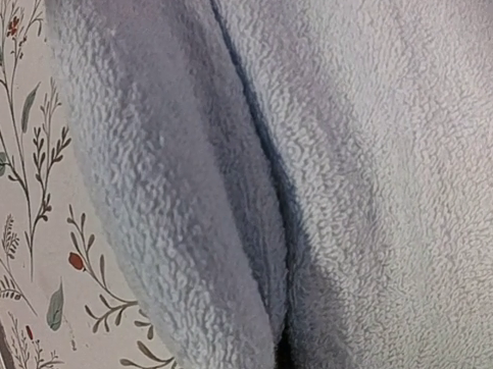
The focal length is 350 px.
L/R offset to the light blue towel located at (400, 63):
4 centimeters right.
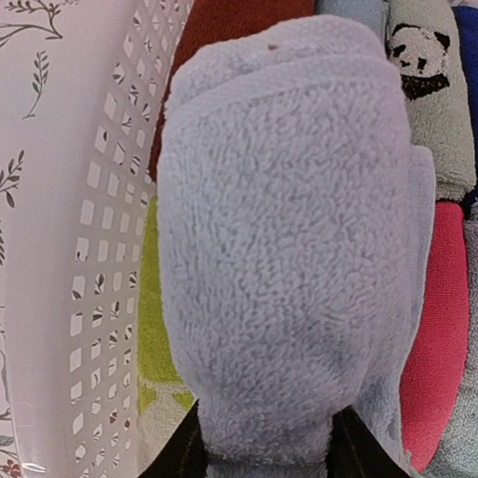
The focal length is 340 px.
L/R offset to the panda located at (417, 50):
8 centimeters right.
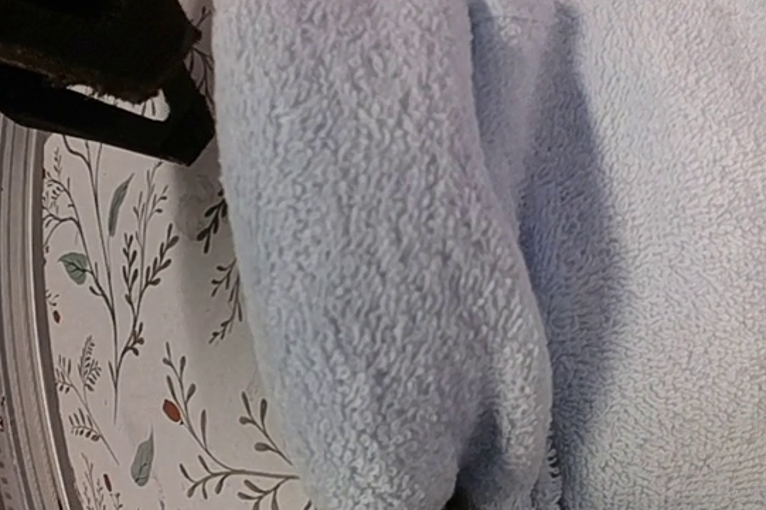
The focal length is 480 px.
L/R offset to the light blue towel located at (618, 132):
5 centimeters right.
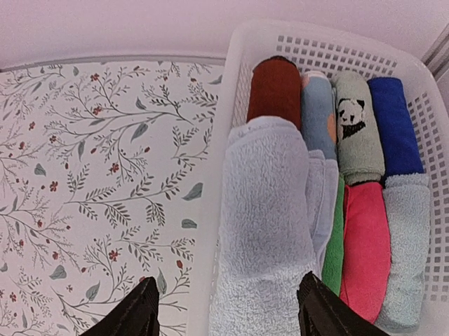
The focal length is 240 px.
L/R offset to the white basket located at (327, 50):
12 centimeters right.
